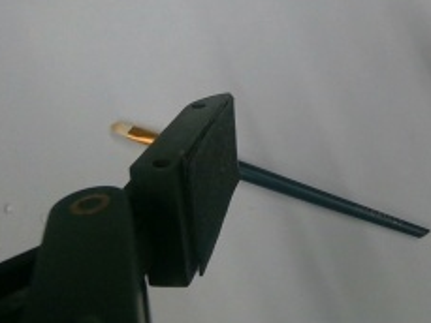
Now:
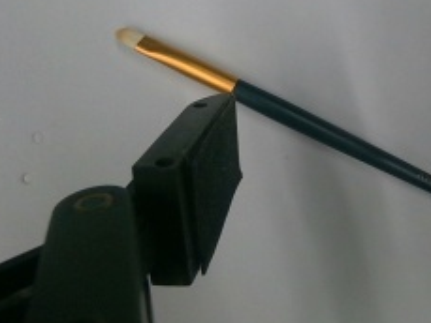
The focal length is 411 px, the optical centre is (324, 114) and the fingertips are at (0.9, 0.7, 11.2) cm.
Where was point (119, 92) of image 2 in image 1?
[113, 173]
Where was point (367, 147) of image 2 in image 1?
[324, 194]
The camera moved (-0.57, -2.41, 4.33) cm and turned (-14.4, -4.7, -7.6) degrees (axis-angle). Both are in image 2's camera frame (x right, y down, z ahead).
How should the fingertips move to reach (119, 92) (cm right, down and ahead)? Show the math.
In image 1: (113, 173)
Lens distortion: small
With the camera's turn undone = (113, 173) rotated by (14.4, 4.7, 7.6) degrees = (154, 44)
Disparity in y = 44 - 92 = -48 px
Pixels from centre = 44 - 114 = -70 px
Depth = (focal length · move down - pixels from centre · move ahead) / disparity = (411 · (-2.41) - (-70) · 4.33) / (-48) = (-990.51 - (-303.1)) / (-48) = -687.41 / (-48) = 14.3 cm
Right of the camera = (x - centre x) · depth / focal length = (119 - 324) · 14.3 / 411 = -7.1 cm
Down from the camera = (y - centre y) · depth / focal length = (92 - 114) · 14.3 / 411 = -0.8 cm
Offset = (right, down, depth) - fingertips = (-7.1, -0.8, 14.3) - (0.9, 0.7, 11.2) = (-8.0, -1.5, 3.1) cm
Between the fingers? no
